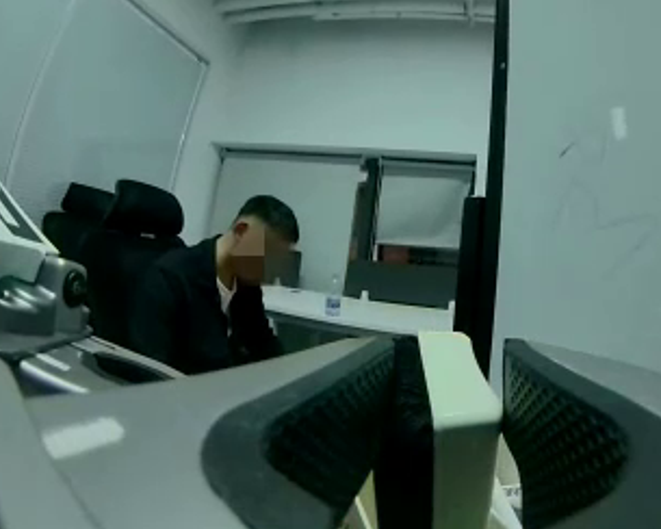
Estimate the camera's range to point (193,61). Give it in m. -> 2.268 m
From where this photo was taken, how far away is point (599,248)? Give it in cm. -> 12.6 cm
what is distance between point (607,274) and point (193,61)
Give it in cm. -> 287.9 cm
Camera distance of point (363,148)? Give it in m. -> 2.149 m
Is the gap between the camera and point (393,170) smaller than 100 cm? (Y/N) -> N
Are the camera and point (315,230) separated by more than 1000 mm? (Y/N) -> Y
